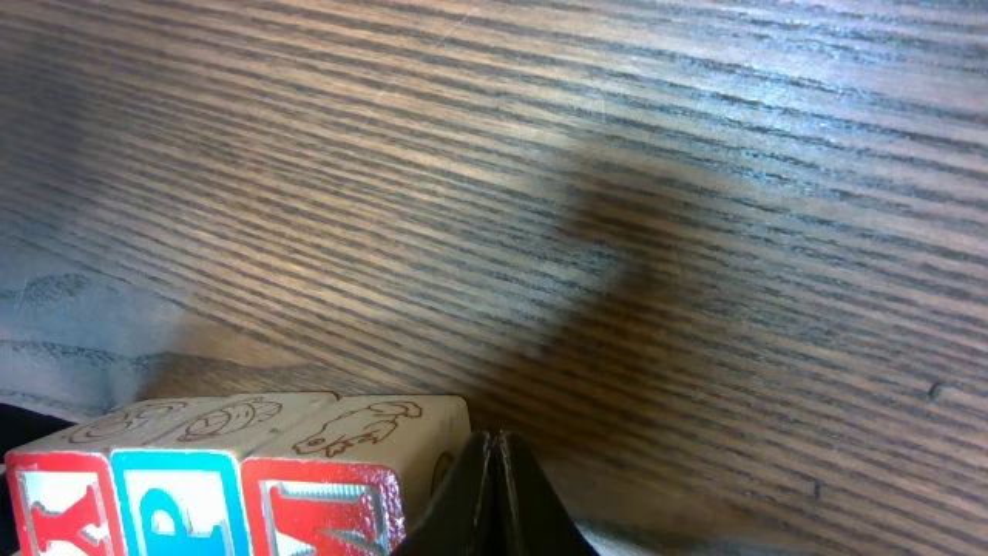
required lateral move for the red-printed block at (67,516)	Left.
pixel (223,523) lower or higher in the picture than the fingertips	Lower.
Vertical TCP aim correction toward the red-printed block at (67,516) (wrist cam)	Down.
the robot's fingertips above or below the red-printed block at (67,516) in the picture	Above.
